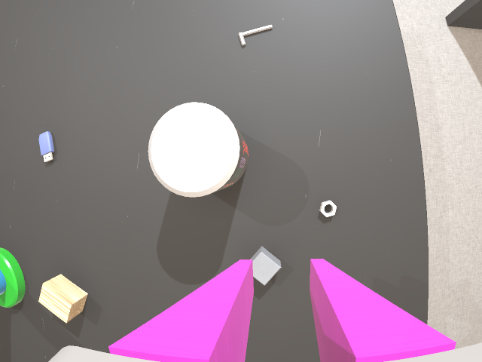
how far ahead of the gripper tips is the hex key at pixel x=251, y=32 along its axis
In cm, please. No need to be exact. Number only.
21
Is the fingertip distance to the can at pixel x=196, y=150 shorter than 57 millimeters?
Nope
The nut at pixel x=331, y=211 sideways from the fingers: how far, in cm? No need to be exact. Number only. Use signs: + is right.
6
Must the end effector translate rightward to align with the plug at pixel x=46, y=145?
Nope
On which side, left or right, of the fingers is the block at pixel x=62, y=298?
left
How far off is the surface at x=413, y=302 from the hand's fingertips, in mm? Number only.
292
